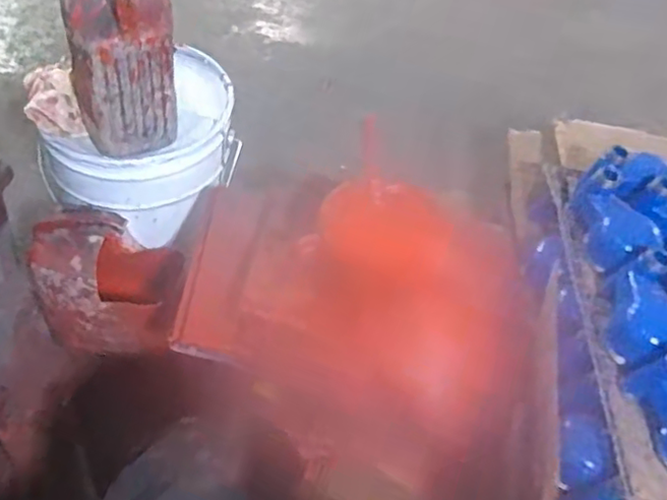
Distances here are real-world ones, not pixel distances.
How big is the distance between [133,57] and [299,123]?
74.5 centimetres

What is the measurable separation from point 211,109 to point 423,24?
0.94 meters

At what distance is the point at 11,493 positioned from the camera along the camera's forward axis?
0.88 metres

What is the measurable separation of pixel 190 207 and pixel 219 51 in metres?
0.67

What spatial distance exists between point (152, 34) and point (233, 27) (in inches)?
35.92

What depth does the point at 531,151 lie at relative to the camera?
3.801ft

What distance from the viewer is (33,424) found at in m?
0.90

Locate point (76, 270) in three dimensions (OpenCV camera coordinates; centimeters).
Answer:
(-33.1, 2.7, 78.8)

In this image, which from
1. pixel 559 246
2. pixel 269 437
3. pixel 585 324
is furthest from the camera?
pixel 559 246

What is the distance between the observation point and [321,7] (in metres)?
1.64

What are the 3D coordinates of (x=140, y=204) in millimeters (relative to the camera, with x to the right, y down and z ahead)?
(-276, -64, 878)

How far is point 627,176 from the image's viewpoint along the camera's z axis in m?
0.94

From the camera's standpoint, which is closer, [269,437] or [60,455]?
[269,437]

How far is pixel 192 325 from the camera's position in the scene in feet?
2.42

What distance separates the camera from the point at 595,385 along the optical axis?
84.0cm

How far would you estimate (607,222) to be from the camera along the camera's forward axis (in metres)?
0.94

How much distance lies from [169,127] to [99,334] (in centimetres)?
32.2

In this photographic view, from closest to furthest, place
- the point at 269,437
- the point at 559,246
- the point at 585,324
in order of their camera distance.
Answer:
the point at 269,437 < the point at 585,324 < the point at 559,246

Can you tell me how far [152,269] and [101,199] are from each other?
148 mm

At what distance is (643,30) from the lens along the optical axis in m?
1.85

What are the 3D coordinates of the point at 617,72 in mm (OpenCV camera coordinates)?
(688, -450, 1697)

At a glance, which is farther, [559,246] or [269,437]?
[559,246]

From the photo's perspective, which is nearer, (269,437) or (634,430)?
(269,437)
